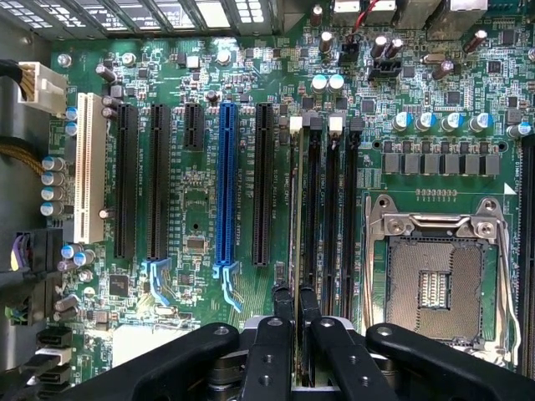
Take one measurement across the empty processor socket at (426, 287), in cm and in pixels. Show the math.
True size ≈ 5.0 cm
Edges: (387, 285), (480, 292)
Size in the image = √((480 - 387)² + (292 - 285)²) = 93 px
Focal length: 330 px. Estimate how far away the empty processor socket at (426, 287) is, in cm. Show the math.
Distance = focal length · true size / size in the image = 330 · 5.0 / 93 = 17.7 cm
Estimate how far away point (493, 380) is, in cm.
7.6
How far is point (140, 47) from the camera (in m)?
0.20
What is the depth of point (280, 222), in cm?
18.9
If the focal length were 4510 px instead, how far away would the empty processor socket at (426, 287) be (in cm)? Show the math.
Distance = focal length · true size / size in the image = 4510 · 5.0 / 93 = 242.5 cm
